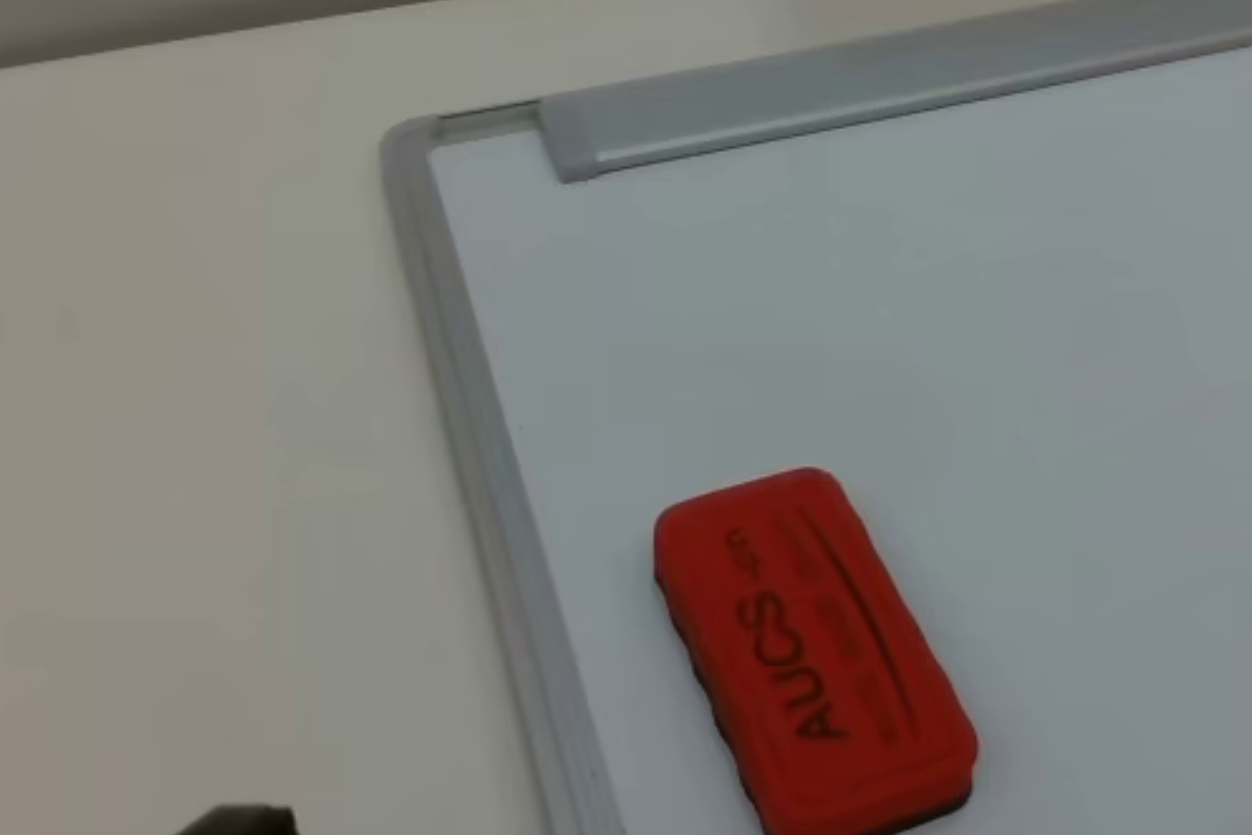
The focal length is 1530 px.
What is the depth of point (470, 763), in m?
0.40
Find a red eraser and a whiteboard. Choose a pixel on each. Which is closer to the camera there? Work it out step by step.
Red eraser: pixel (841, 722), depth: about 38.1 cm
Whiteboard: pixel (1180, 407), depth: about 48.8 cm
Depths: 38.1 < 48.8
Closer to the camera: red eraser
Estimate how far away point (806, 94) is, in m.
0.59
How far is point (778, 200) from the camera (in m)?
0.55
